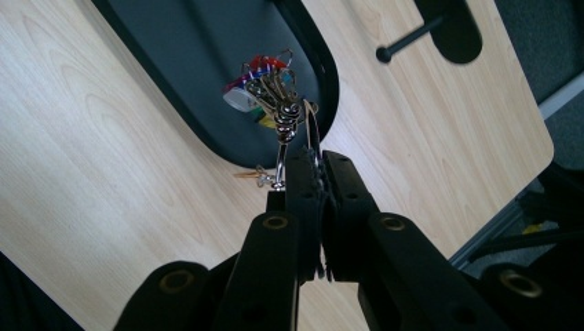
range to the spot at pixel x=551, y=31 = 1.209m
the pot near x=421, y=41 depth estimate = no pot in this image
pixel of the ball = no ball in this image
